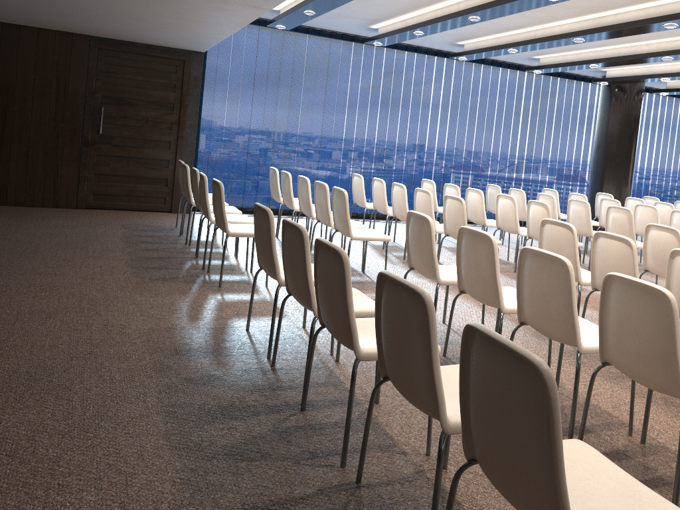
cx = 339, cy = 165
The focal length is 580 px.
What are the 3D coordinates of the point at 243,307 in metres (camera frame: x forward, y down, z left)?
(4.45, 1.09, 0.74)

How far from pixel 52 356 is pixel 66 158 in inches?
219

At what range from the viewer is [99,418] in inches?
103

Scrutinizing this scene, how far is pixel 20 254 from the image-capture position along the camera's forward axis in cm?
541

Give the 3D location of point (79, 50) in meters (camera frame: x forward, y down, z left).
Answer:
(8.11, -1.59, 3.63)

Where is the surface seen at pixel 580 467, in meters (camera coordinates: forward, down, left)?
(1.72, 0.89, -0.71)

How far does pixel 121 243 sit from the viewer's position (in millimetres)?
6307

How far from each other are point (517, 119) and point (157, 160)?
677cm

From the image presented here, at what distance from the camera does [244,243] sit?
23.0 ft

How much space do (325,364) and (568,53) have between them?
7860mm

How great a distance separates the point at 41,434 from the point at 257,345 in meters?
1.46

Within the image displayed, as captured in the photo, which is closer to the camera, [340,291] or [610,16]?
[340,291]

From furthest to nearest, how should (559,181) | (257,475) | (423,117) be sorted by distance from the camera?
(559,181) > (423,117) > (257,475)

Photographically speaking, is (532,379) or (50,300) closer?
(532,379)

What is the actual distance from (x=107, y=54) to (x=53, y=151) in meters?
1.55

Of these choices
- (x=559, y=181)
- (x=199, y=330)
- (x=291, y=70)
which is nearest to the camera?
(x=199, y=330)

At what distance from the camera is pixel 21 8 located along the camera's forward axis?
6.52m

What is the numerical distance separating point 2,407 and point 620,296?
2.78 meters

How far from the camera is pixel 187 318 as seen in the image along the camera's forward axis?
4.08 m

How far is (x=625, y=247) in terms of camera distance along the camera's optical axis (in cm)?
394

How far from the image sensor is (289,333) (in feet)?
13.0

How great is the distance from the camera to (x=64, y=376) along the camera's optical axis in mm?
2986

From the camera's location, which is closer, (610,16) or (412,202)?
(610,16)
